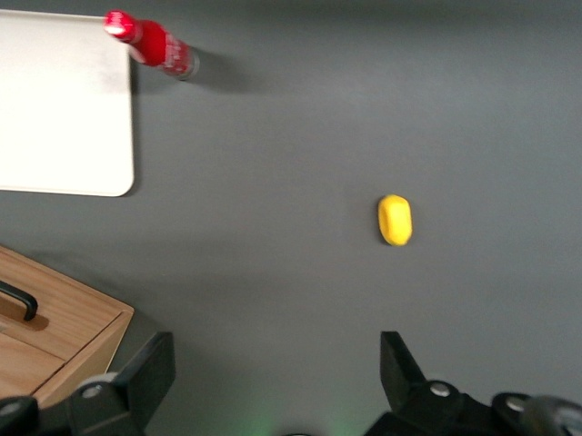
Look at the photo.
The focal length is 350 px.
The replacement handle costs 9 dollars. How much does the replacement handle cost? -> 9 dollars
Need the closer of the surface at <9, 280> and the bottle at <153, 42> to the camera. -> The bottle at <153, 42> is in front.
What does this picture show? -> A grey surface seen from above, with a red bottle, a white board, a small yellow object and part of a wooden box with a black handle, and black gripper parts along the bottom edge.
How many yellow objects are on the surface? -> One
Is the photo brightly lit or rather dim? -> Rather dim
